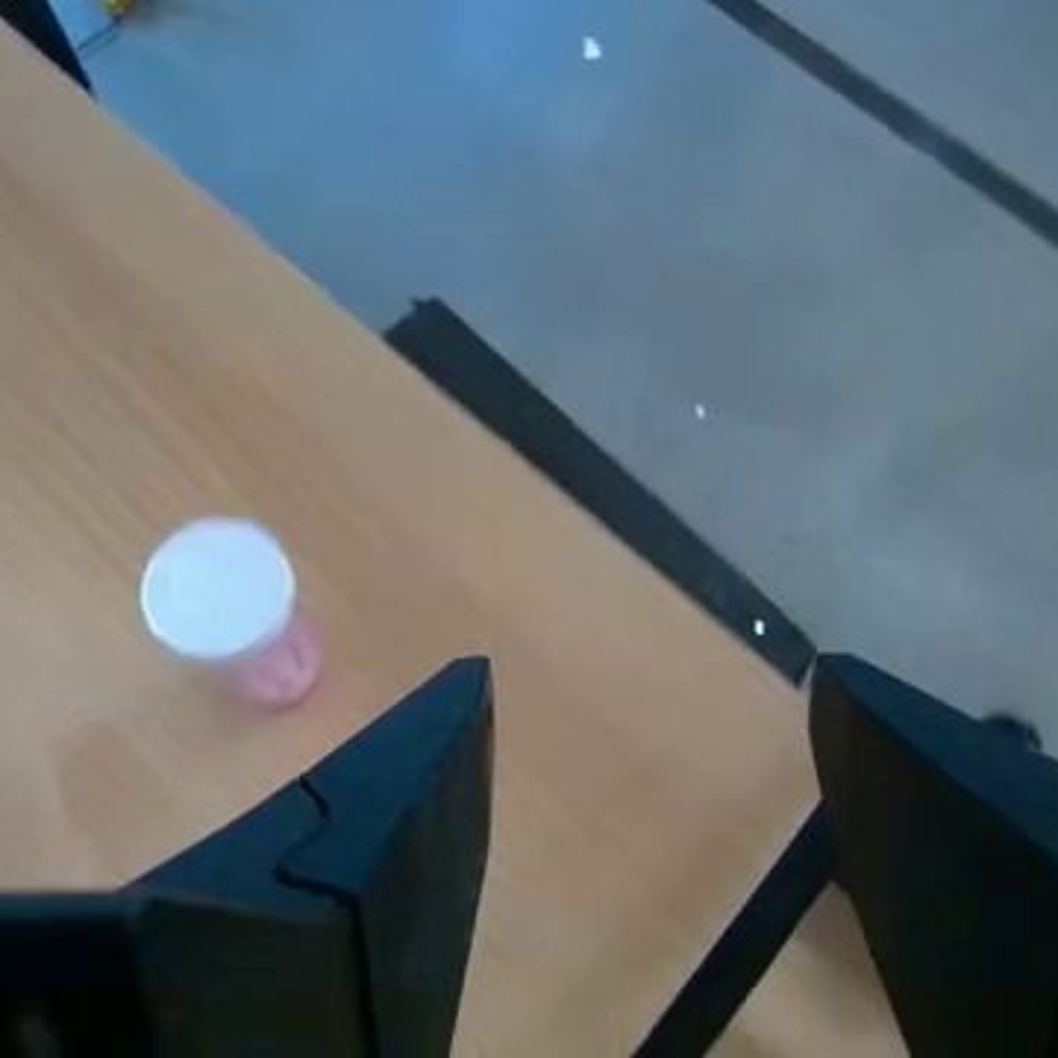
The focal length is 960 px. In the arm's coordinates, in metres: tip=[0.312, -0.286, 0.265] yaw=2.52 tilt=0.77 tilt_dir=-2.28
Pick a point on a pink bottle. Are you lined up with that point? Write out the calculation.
Pink bottle: at (230, 609)
Where the gripper would land if it went straight down: (579, 818)
Gap right in the picture ≈ -0.068 m
Gap up in the picture ≈ 0.028 m
Picture right, in the arm's axes = (cos(yaw), sin(yaw)) = (cos(2.52), sin(2.52)) = (-0.813, 0.582)
Picture up, in the arm's axes = (-sin(yaw), cos(yaw)) = (-0.582, -0.813)
Move = gap right × picture right + gap up × picture up = -0.068 × (-0.813, 0.582) + 0.028 × (-0.582, -0.813) = (0.039, -0.062) m
Target = tip + move = (0.312, -0.286) + (0.039, -0.062) = (0.351, -0.348) m
Distance to move = √(0.039² + (-0.062)²) = 0.073 m
Lined up (within 0.02 m)? 0.073 ≥ 0.02, so no
